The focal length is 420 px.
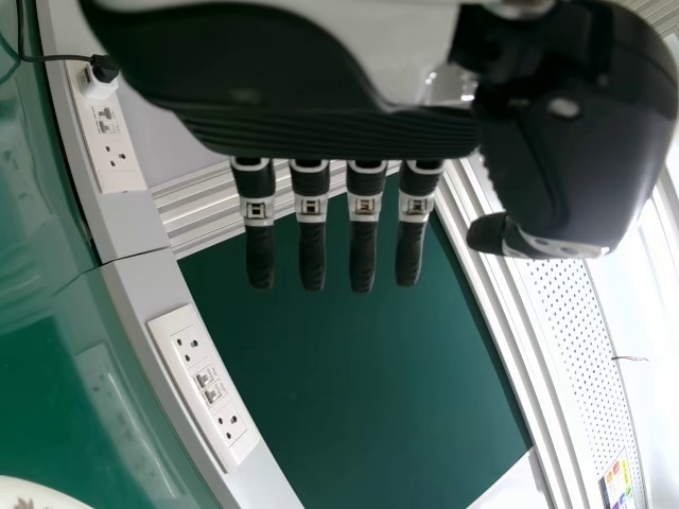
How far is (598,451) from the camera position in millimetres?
706

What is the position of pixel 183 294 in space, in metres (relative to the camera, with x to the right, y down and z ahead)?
(-0.186, 0.057, 0.447)

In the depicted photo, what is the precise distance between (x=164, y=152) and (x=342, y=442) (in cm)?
46.1

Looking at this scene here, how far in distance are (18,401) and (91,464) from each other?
0.287 feet

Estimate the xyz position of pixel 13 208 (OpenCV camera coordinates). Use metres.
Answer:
(-0.317, -0.034, 0.315)

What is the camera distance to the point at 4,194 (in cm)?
30.9

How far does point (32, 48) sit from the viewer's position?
1.268ft

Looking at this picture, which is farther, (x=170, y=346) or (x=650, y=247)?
(x=650, y=247)

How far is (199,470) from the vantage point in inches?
14.57

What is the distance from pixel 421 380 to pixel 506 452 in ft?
0.756

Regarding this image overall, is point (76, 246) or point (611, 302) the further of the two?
point (611, 302)

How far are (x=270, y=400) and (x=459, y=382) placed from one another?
31.2cm

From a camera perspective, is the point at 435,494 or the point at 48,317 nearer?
the point at 48,317

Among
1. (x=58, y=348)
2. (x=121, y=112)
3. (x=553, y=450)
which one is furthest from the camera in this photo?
(x=553, y=450)

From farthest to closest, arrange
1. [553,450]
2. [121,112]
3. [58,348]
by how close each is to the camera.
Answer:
[553,450] > [121,112] > [58,348]

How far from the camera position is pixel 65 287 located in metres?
0.344

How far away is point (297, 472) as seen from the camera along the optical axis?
0.478 metres

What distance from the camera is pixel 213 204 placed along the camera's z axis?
0.541 m

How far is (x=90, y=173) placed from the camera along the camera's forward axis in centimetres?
39.4

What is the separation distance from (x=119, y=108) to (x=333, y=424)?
1.648 feet

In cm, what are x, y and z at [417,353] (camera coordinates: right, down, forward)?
(10.5, 16.7, 61.6)

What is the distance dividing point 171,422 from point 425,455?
0.381 meters

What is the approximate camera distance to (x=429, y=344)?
2.067ft
